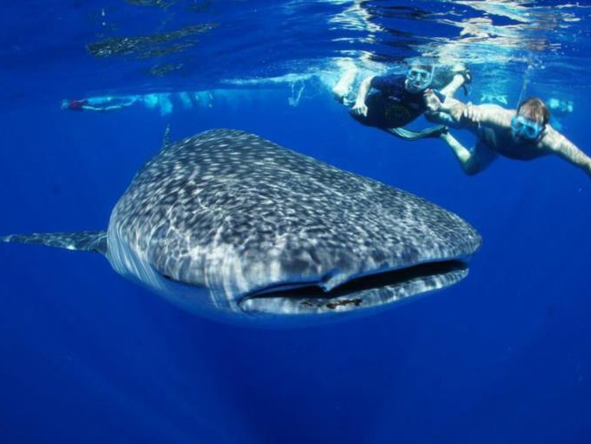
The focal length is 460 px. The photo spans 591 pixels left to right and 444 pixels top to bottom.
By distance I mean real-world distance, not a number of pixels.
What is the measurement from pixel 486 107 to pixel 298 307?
7758 mm

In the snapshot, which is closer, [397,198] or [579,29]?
[397,198]

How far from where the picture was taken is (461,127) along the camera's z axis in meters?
9.79

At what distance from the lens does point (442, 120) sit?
32.1ft

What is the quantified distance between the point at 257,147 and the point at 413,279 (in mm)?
2558

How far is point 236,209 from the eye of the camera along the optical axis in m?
2.96

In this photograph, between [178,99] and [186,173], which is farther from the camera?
[178,99]

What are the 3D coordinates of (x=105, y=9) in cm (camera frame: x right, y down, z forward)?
(-428, -479, 1064)

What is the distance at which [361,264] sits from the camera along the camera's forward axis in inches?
98.4

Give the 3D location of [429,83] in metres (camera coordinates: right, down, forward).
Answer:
(2.59, -2.67, 8.73)

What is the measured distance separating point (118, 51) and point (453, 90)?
34.6 feet

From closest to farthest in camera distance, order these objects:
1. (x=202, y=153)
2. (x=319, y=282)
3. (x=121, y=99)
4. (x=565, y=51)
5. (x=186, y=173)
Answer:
(x=319, y=282)
(x=186, y=173)
(x=202, y=153)
(x=565, y=51)
(x=121, y=99)

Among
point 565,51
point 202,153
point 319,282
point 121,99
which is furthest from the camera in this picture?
point 121,99

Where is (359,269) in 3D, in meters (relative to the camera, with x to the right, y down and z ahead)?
(0.35, 0.26, 2.49)

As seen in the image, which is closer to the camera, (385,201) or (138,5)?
(385,201)

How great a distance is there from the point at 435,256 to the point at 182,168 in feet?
7.66

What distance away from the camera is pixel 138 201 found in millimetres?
3731

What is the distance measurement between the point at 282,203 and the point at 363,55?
14050mm

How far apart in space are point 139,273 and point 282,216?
4.63 ft

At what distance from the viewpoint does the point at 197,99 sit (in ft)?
109

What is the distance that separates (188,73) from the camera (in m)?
20.3

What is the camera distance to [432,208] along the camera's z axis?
3.86 metres

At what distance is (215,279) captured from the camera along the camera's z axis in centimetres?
254
